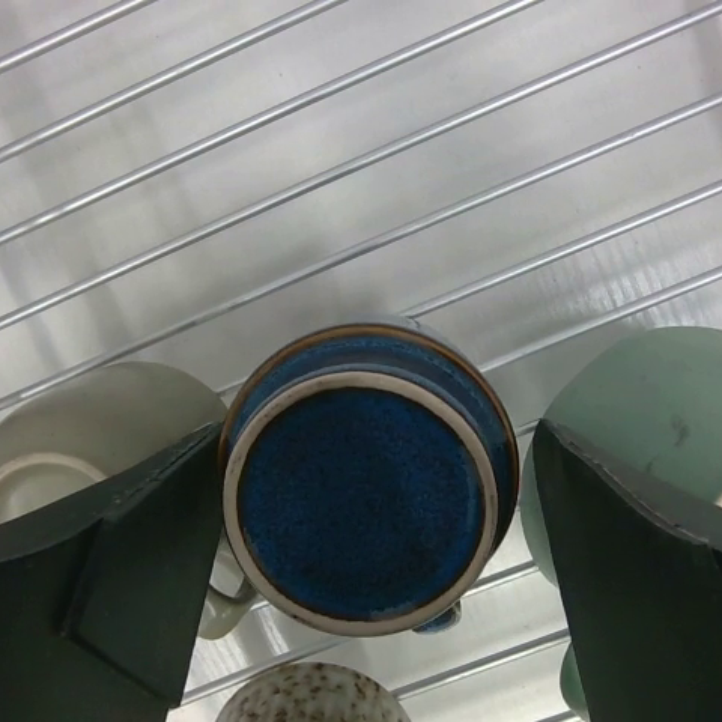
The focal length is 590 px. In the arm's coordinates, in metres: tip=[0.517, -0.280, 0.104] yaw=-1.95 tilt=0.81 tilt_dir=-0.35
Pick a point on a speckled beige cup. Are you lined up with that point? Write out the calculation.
Speckled beige cup: at (315, 691)
Where the gripper would land, going straight down: (381, 437)
Error right in the picture: about -0.024 m
Error up in the picture: about -0.087 m
Picture right, in the arm's axes = (cos(yaw), sin(yaw)) = (cos(-1.95), sin(-1.95)) = (-0.370, -0.929)
Picture up, in the arm's axes = (-sin(yaw), cos(yaw)) = (0.929, -0.370)
Move = error right * picture right + error up * picture up = -0.024 * (-0.370, -0.929) + (-0.087) * (0.929, -0.370) = (-0.072, 0.054) m
New position = tip + move = (0.517, -0.280) + (-0.072, 0.054) = (0.445, -0.226) m
Length of the move = sqrt((-0.072)^2 + 0.054^2) = 0.090 m
Lined up (within 0.02 m)? 0.090 >= 0.02, so no
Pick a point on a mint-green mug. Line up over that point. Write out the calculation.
Mint-green mug: at (695, 406)
Where the gripper would land, going straight down: (381, 437)
Error right in the picture: about 0.074 m
Error up in the picture: about 0.008 m
Picture right, in the arm's axes = (cos(yaw), sin(yaw)) = (cos(-1.95), sin(-1.95)) = (-0.370, -0.929)
Picture up, in the arm's axes = (-sin(yaw), cos(yaw)) = (0.929, -0.370)
Move = error right * picture right + error up * picture up = 0.074 * (-0.370, -0.929) + 0.008 * (0.929, -0.370) = (-0.020, -0.072) m
New position = tip + move = (0.517, -0.280) + (-0.020, -0.072) = (0.497, -0.352) m
Length of the move = sqrt((-0.020)^2 + (-0.072)^2) = 0.075 m
Lined up before the move (within 0.02 m)? 0.075 >= 0.02, so no
